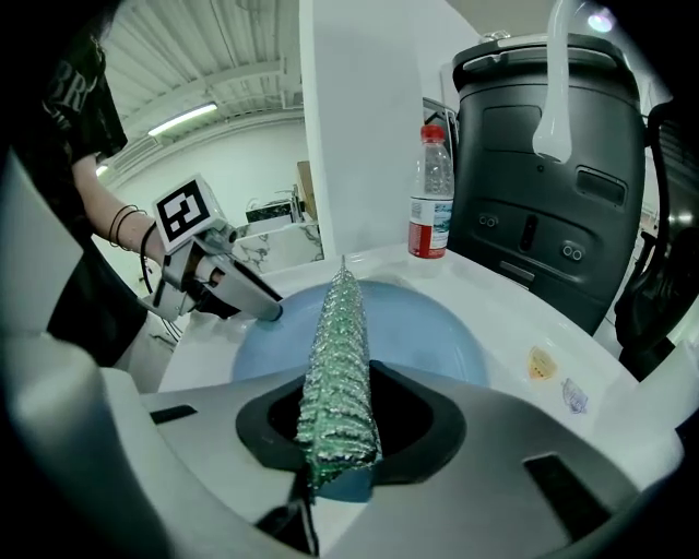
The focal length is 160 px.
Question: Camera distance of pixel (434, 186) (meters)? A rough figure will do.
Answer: about 0.19 m

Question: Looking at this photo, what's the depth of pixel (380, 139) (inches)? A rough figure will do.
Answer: about 11 in

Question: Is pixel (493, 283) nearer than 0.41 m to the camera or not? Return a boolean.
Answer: true

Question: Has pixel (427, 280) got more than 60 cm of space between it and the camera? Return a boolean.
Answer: false

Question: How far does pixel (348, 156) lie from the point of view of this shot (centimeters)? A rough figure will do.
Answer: about 27 cm

